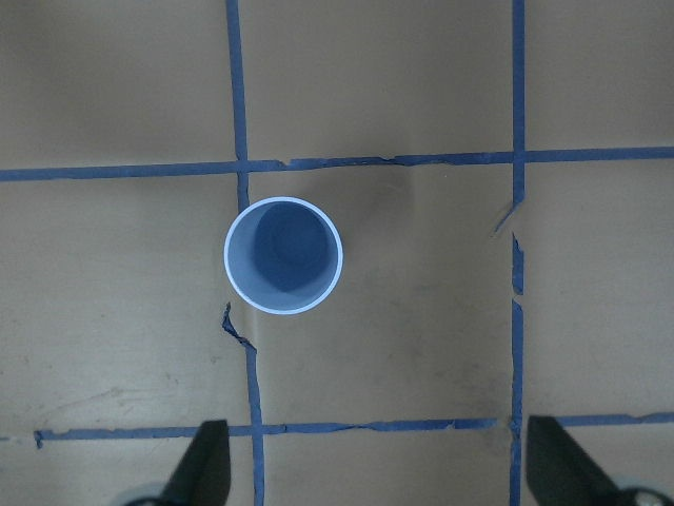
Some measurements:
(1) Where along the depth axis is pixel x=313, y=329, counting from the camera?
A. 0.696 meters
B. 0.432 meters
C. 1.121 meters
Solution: B
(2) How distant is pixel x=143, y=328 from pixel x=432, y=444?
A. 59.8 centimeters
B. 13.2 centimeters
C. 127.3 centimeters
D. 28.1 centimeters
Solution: D
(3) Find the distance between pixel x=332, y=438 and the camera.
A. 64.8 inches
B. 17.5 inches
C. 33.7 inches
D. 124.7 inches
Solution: B
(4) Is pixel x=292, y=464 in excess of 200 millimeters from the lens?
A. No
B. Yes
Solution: B
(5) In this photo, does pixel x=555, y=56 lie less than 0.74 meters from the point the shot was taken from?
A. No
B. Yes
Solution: B
